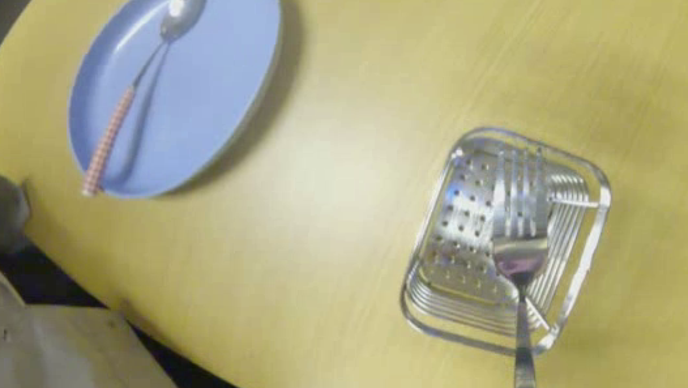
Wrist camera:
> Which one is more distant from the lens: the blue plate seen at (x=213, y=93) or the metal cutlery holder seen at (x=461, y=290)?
the blue plate
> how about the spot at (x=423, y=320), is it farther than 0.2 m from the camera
yes
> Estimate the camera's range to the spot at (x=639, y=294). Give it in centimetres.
~24.2 cm
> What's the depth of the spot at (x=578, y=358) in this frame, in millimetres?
~253 mm
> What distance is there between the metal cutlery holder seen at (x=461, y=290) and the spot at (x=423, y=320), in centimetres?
~4.1 cm
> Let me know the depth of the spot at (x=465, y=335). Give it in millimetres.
~276 mm
